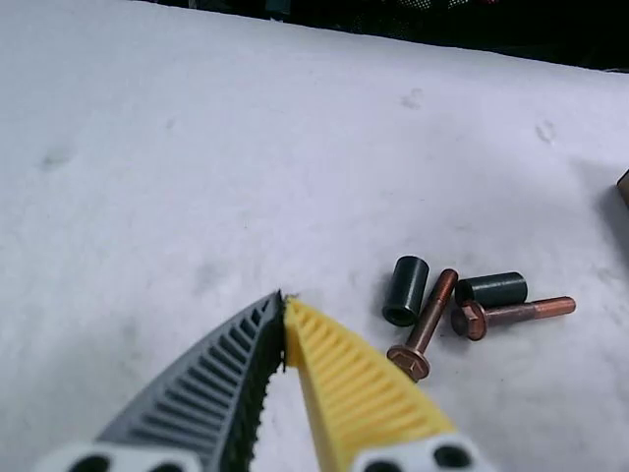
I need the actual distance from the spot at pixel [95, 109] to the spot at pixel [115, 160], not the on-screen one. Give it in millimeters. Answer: 55 millimetres.
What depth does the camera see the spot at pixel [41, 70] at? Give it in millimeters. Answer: 320 millimetres.
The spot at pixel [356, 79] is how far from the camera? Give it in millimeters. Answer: 365 millimetres.
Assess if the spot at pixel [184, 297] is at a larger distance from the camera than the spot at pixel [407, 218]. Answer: No.
